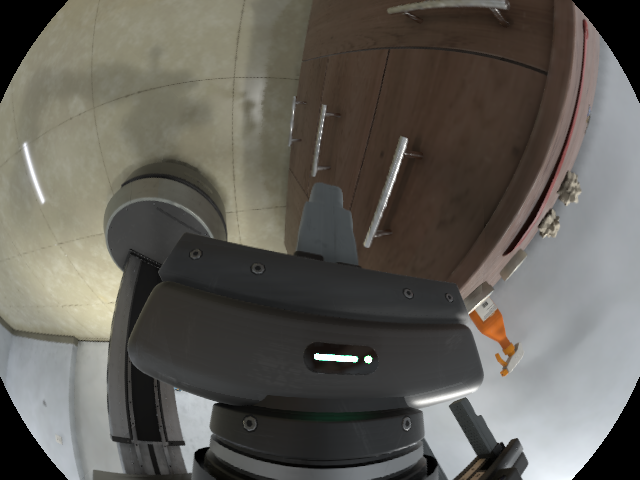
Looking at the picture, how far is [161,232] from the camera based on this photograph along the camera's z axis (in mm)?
583

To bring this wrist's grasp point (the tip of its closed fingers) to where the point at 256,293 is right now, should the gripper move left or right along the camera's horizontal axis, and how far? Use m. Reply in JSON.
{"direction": "left", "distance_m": 0.021}

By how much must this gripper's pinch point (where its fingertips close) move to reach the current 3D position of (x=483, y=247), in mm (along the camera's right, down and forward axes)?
(156, 39, 12)

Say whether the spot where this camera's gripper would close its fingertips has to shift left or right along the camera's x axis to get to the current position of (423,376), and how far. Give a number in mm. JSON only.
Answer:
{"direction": "right", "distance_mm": 24}

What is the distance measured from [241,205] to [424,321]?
3.200ft

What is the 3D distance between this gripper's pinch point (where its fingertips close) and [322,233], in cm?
5.8

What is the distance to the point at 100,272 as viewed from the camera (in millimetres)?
764

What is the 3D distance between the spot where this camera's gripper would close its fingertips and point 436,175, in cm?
15.8

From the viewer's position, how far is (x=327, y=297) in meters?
0.06

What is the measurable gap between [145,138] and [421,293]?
946mm

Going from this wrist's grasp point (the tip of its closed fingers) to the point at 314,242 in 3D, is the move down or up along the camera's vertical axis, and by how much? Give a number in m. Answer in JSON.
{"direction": "down", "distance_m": 0.033}

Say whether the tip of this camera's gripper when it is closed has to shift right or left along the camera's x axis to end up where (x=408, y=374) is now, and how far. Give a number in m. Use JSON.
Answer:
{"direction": "right", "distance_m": 0.020}

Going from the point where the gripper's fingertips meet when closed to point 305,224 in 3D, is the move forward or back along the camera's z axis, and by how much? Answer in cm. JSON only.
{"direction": "back", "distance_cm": 4.7}

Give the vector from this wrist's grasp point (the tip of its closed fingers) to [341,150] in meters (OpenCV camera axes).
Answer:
(0.042, -0.157, 0.265)

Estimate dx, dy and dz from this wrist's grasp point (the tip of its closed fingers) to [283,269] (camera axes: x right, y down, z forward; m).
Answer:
(-0.015, 0.041, -0.087)

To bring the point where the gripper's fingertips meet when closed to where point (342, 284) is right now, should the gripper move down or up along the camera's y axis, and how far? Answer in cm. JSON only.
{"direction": "down", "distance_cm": 4.6}

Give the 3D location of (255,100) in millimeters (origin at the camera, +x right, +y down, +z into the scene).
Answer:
(-242, -523, 640)

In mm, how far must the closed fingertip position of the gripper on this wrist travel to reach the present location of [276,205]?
891

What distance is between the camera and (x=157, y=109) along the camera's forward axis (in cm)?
49.6

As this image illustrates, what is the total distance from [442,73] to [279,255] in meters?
0.27
